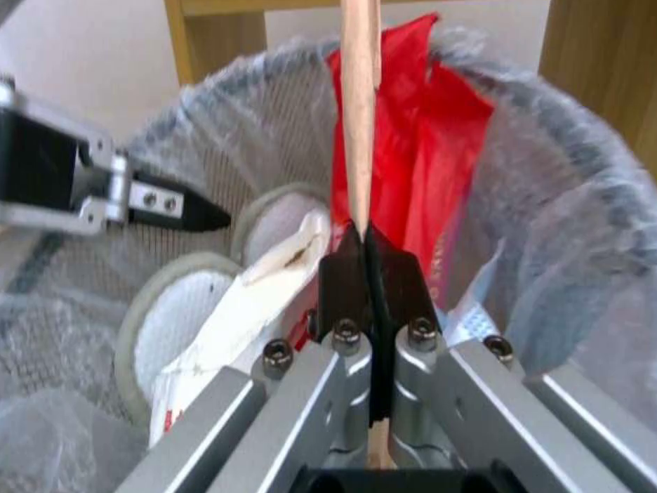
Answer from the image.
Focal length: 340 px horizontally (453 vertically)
Of the two, point (188,62) and point (189,119), the one nearest the camera is point (189,119).
Point (284,79) sits seventeen centimetres from the camera.
The z-distance from the camera to point (166,119) is sixteen centimetres.
